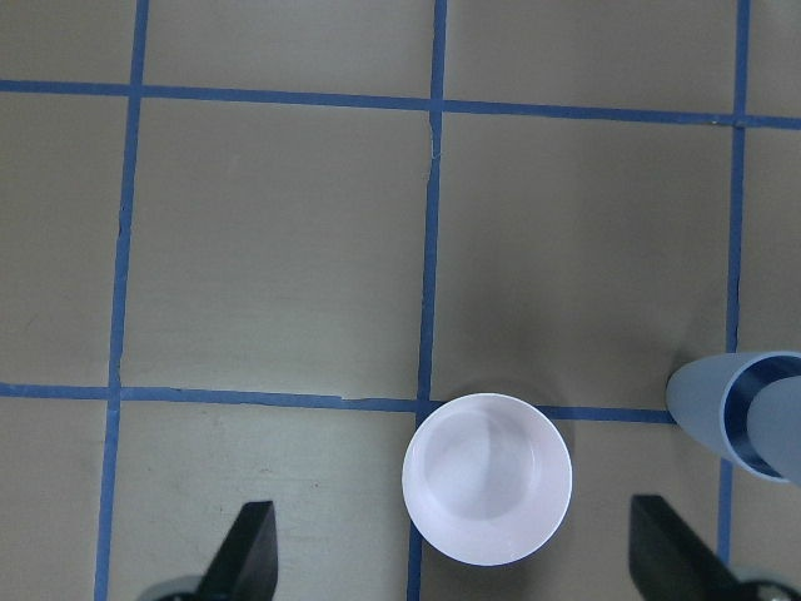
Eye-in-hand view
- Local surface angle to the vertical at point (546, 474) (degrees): 22
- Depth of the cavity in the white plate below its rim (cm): 4.1
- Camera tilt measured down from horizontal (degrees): 88
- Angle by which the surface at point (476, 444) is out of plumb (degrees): 88
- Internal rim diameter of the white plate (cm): 11.0
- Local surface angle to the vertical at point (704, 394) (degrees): 7
